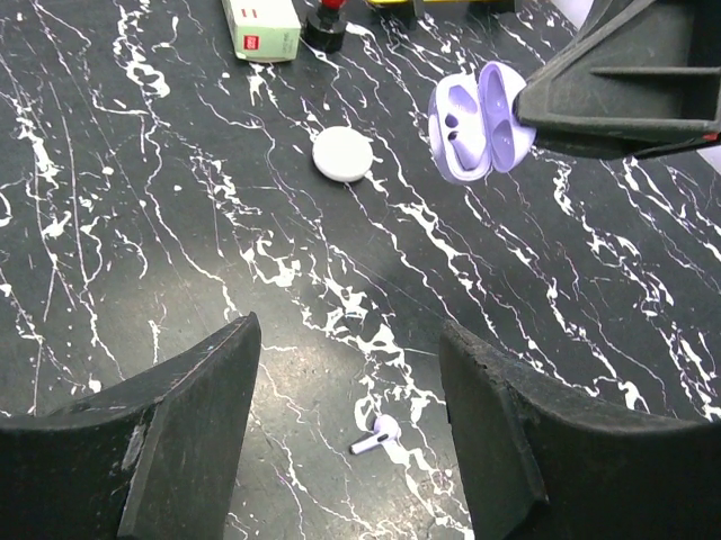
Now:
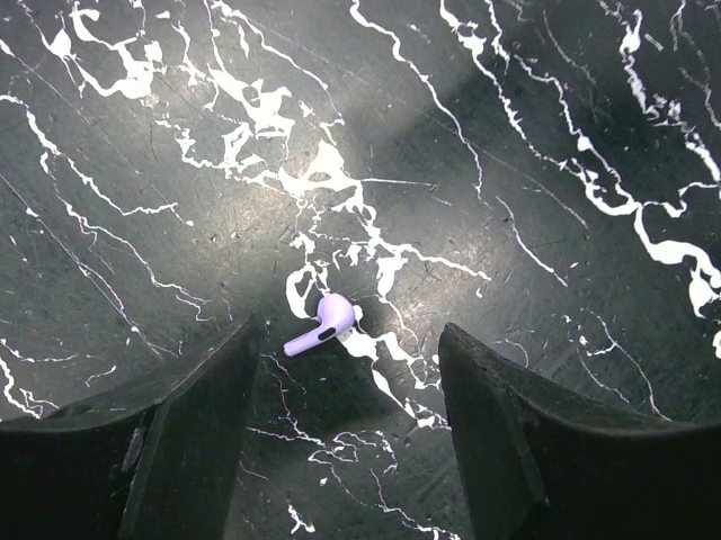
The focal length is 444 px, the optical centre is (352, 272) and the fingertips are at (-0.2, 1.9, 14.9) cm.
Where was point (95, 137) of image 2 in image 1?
[256, 304]
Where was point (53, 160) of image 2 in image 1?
[231, 313]
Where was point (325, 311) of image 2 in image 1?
[380, 425]
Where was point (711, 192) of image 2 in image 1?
[613, 384]
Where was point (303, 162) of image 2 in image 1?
[370, 334]
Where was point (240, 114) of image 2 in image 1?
[338, 302]
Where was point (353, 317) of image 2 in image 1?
[396, 433]
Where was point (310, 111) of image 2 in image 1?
[376, 307]
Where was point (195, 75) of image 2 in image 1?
[316, 279]
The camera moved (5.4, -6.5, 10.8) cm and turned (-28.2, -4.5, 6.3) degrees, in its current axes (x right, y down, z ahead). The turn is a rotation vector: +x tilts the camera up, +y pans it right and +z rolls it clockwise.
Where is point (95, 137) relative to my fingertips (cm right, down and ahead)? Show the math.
Same point in image 1: (256, 304)
Lens distortion: small
Corrected for the turn = (256, 304) rotated by (28.2, 4.5, -6.3) degrees = (278, 85)
Shift in x = 278 - 95 = 183 px
Pixels from centre = 278 - 352 = -74 px
Depth = (focal length × move right - pixels from centre × move ahead) / shift = (444 × 5.4 - (-74) × 10.8) / 183 = (2397.6 - (-799.2)) / 183 = 3196.8 / 183 = 17.5 cm
Right of the camera ≈ -10.3 cm
Down from the camera ≈ -5.4 cm
Offset = (right, down, depth) - fingertips = (-10.3, -5.4, 17.5) - (-0.2, 1.9, 14.9) = (-10.1, -7.3, 2.6) cm
Would the fingertips close on that exact spot? no
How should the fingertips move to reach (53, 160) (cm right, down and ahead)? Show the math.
Same point in image 1: (231, 313)
Lens distortion: small
Corrected for the turn = (231, 313) rotated by (28.2, 4.5, -6.3) degrees = (254, 99)
Shift in x = 254 - 53 = 201 px
Pixels from centre = 254 - 352 = -98 px
Depth = (focal length × move right - pixels from centre × move ahead) / shift = (444 × 5.4 - (-98) × 10.8) / 201 = (2397.6 - (-1058.4)) / 201 = 3456 / 201 = 17.2 cm
Right of the camera ≈ -11.8 cm
Down from the camera ≈ -4.4 cm
Offset = (right, down, depth) - fingertips = (-11.8, -4.4, 17.2) - (-0.2, 1.9, 14.9) = (-11.6, -6.3, 2.3) cm
Would the fingertips close on that exact spot? no
